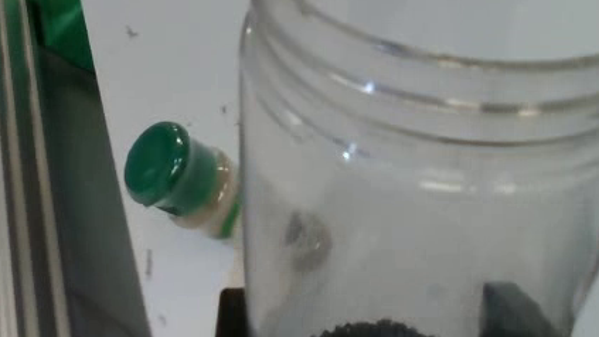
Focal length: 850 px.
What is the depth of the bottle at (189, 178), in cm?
35.5
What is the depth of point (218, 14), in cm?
53.7
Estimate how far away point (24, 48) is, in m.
0.827
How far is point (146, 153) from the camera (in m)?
0.361
